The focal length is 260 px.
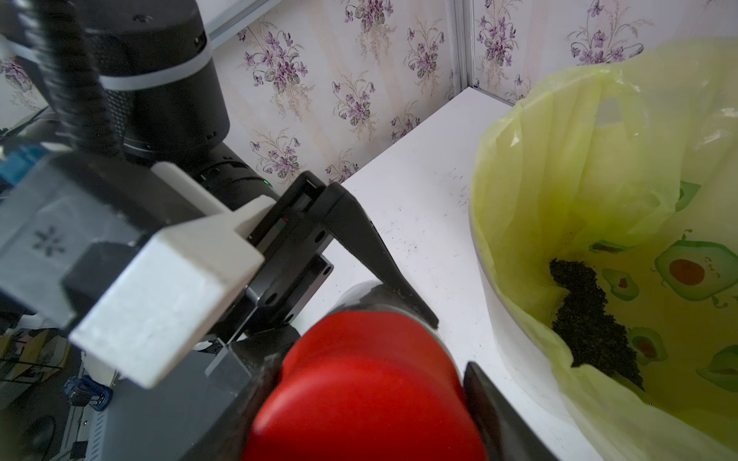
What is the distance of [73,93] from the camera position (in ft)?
0.21

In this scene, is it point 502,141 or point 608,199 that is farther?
point 608,199

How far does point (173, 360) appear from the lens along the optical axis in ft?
0.20

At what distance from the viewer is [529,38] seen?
54.3 centimetres

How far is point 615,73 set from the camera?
0.21 meters

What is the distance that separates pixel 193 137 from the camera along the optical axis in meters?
0.13

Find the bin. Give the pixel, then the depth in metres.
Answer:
(519,167), 0.236 metres

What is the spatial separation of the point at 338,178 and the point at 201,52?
2.152 ft

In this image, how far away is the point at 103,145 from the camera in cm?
7.3

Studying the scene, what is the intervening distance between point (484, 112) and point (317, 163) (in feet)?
1.48

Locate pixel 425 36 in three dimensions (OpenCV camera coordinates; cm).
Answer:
(13.4, -44.8, 64.5)

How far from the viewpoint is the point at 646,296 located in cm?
30.8

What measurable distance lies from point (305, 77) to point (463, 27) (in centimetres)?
41.5

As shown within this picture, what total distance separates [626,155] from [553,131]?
2.70 inches

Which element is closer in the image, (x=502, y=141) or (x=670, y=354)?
(x=502, y=141)

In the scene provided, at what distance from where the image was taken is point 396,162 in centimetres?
68.1

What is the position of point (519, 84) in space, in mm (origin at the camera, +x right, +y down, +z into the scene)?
(356, -324, 623)

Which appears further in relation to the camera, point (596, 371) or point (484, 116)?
point (484, 116)
